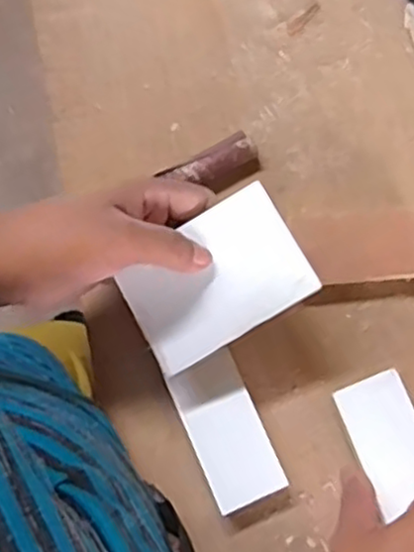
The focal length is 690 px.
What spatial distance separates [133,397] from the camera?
0.446m

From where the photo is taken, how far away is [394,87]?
1.586 ft

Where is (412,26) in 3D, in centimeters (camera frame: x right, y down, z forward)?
(15.1, -18.3, 49.1)

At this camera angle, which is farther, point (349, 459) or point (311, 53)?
point (311, 53)

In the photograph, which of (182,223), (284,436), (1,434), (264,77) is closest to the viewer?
(1,434)

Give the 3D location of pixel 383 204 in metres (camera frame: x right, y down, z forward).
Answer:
(0.119, -0.048, 0.460)

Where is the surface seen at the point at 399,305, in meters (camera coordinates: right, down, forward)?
(0.127, 0.019, 0.457)

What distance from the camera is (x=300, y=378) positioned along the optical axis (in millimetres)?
448

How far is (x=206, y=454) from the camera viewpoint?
1.404 feet

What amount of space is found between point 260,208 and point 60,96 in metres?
0.180

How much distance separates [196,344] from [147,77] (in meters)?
0.199

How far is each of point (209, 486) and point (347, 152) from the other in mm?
237

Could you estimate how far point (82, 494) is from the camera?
34.5 centimetres

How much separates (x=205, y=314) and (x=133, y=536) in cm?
12.1

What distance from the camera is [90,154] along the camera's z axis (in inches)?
18.81

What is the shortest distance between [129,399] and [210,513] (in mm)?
85

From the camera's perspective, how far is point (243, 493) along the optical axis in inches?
16.65

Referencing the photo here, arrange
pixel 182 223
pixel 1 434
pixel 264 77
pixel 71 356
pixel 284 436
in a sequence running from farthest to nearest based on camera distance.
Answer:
pixel 71 356 → pixel 264 77 → pixel 284 436 → pixel 182 223 → pixel 1 434

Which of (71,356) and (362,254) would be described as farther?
(71,356)

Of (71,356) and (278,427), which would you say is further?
(71,356)

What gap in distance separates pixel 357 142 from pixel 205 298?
0.167 meters

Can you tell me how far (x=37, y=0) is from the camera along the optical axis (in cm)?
49.9

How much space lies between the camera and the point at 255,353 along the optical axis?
0.451 m
